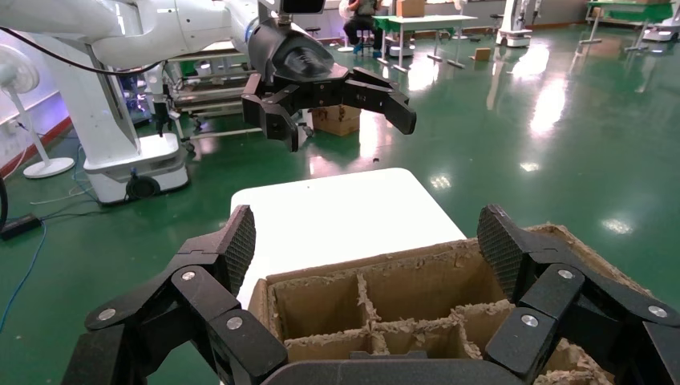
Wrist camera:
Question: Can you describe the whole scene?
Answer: A black gripper reaches toward a cardboard box with dividers by a white tabletop, while a white robot arm with a black gripper extends in from the upper left. The room has a shiny green floor, with more tables, cardboard boxes and robotic equipment in the background. A person is partly visible near the top of the view.

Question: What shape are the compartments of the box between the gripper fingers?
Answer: The compartments are roughly rectangular.

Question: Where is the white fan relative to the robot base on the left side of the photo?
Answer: The white fan stands on the floor to the left of the robot base.

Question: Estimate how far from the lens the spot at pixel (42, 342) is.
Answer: Depth: 1.45 meters.

